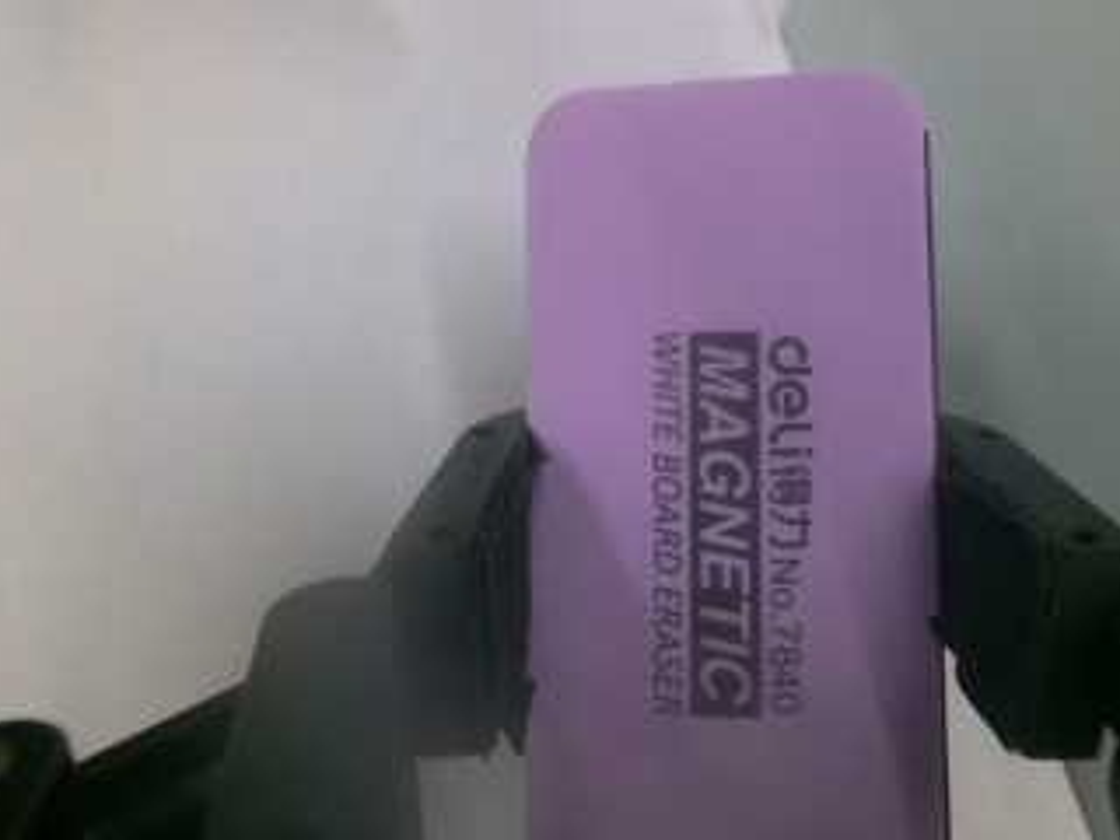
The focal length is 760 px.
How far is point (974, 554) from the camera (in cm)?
7.5
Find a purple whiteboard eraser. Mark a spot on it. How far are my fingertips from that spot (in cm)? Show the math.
Where the fingertips would meet: pixel (716, 478), depth ≈ 11.2 cm
Purple whiteboard eraser: pixel (736, 656), depth ≈ 7.9 cm
Ahead = object depth - fingertip depth = 7.9 - 11.2 = -3.3 cm
Right of the fingertips ≈ 0.0 cm
Down from the fingertips ≈ 1.6 cm
Straight-line distance = sqrt(ahead^2 + right^2 + down^2) = sqrt((-3.3)^2 + 0.0^2 + 1.6^2) = 3.7 cm
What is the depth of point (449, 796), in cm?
12.1
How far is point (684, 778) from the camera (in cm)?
7.9
